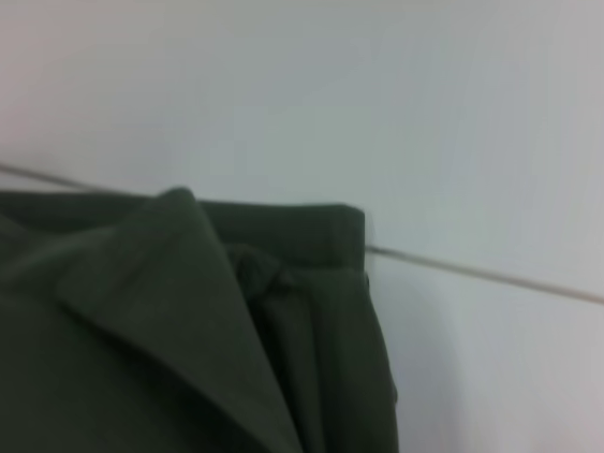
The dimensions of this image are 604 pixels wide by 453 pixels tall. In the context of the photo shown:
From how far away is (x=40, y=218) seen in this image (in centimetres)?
32.3

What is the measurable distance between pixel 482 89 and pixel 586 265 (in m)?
0.127

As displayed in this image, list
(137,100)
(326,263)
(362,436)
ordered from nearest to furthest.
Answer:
(362,436) → (326,263) → (137,100)

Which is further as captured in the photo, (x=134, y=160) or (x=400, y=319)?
(x=134, y=160)

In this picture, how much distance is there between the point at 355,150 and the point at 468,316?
11.2cm

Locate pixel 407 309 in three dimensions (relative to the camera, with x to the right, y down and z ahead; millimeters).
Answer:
(48, 38, 298)

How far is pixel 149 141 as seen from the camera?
356mm

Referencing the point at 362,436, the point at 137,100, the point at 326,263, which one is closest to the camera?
the point at 362,436

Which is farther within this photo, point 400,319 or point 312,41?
point 312,41

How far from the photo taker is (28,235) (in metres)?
0.314

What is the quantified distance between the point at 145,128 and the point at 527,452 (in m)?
0.250

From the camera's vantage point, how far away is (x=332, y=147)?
35.7cm

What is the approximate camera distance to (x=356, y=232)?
31.2cm

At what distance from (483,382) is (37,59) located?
1.019 feet

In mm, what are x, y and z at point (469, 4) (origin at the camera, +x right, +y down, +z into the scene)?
(112, -148, 438)

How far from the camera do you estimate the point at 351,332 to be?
0.918ft

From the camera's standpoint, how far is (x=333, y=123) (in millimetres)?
368

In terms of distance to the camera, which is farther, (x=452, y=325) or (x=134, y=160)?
(x=134, y=160)

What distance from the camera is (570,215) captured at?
33.4 centimetres

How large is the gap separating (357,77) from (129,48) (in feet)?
0.462

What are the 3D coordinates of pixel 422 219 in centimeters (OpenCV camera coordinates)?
(6.1, -0.4, 32.9)

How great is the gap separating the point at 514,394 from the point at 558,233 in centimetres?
9.4

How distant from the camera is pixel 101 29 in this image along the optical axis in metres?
0.411
